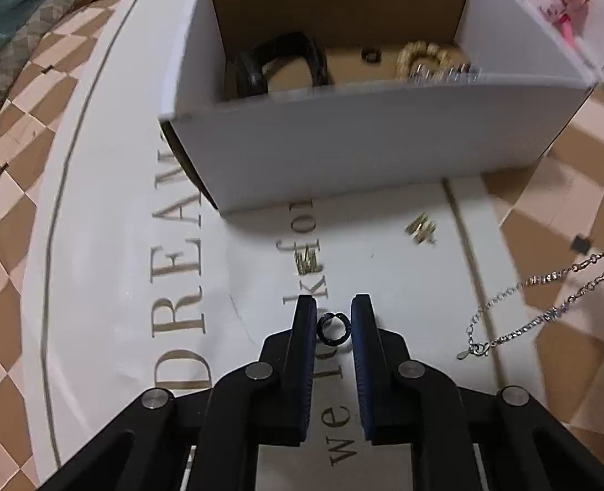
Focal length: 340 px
If I'm looking through this camera, how far away is pixel <462, 375> in m?

around 0.127 metres

Could you figure out which of pixel <259, 158> and pixel <157, 61> is farther away?

pixel <157, 61>

What is the distance between the camera and pixel <217, 377> in m?

around 0.133 metres

Is pixel <478, 386> at less than 0.08 metres from the camera? True or false?

false

Quick check: how far is pixel <517, 277> from pixel <259, 158> in m?

around 0.130 metres

How far back from the lens is pixel <517, 277> in m?

around 0.139 metres

Are the camera and pixel <553, 75> separated by more than 0.2 metres? True or false?

false

